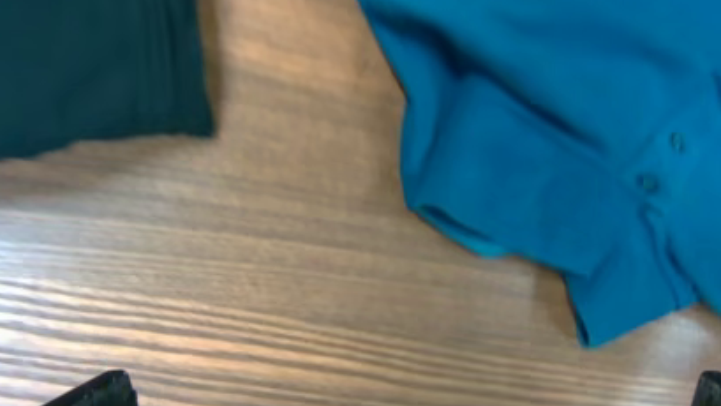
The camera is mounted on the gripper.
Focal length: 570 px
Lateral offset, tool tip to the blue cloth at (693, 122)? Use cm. Right by 19.0cm.
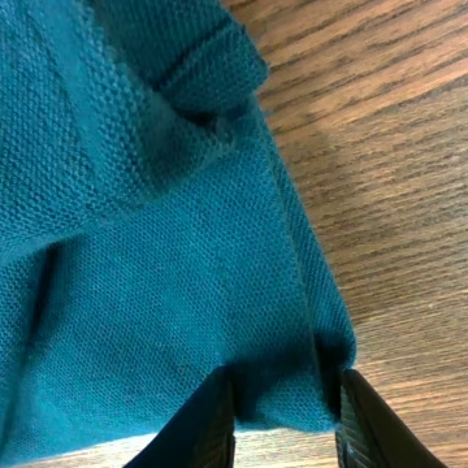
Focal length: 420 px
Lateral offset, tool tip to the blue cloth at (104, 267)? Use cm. Left by 4.5cm.
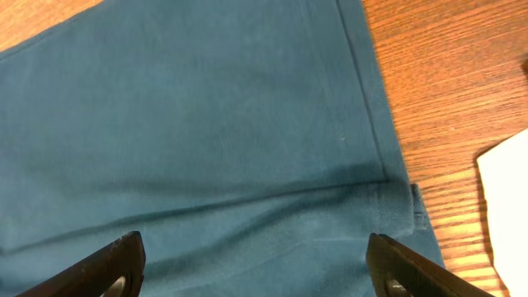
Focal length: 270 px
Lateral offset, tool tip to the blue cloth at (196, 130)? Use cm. Left by 5.1cm.
